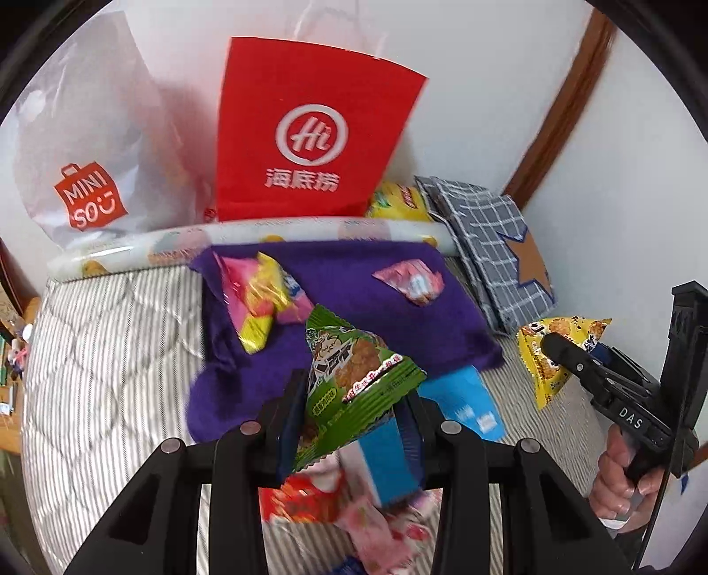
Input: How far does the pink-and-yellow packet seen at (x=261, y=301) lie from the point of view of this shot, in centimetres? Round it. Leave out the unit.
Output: 24
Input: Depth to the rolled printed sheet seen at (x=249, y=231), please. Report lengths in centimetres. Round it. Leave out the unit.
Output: 30
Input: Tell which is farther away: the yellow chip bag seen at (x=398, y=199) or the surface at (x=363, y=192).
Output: yellow chip bag seen at (x=398, y=199)
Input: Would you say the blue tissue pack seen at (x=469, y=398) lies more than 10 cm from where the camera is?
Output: Yep.
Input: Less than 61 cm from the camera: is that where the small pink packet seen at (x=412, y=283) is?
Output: Yep.
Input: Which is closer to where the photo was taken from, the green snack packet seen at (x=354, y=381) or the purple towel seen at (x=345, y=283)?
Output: green snack packet
